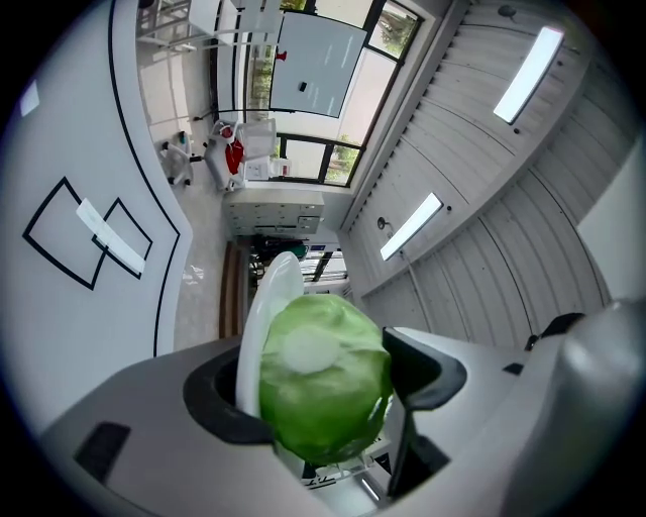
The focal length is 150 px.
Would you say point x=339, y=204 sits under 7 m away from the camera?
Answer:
yes
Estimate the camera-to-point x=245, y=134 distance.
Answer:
about 1.06 m
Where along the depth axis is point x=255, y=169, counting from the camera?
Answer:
about 1.89 m
